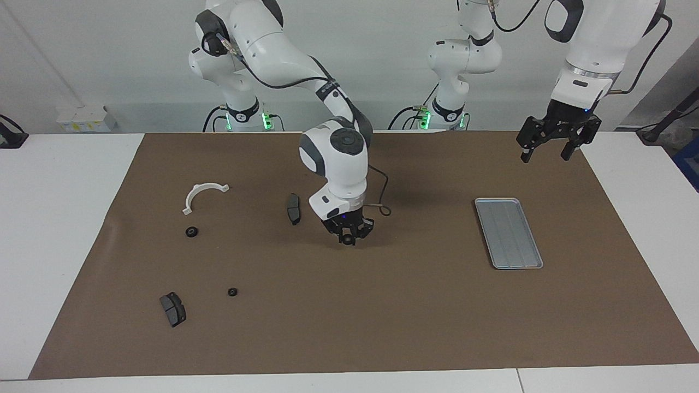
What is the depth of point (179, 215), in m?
1.021
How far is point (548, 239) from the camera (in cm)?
99.7
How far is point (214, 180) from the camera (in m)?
1.103
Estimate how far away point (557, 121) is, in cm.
64.5
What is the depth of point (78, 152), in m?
1.166
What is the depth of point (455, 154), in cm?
118.2
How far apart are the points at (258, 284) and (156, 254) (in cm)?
31.2
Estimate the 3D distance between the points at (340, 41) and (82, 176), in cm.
119.5
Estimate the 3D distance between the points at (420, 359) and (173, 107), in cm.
181.2
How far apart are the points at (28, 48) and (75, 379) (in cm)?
161.5
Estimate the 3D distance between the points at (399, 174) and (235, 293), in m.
0.628
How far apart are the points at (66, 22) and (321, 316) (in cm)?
170.4
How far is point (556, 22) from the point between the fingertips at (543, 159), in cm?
26.9
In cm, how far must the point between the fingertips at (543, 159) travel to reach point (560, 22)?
27.0
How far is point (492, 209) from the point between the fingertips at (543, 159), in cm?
34.1
